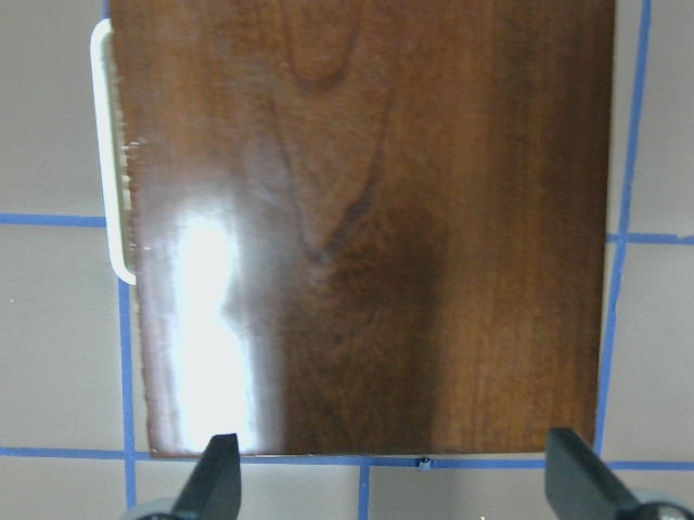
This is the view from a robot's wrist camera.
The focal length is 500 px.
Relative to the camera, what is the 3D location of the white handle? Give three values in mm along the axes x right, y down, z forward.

(-151, -130, 303)

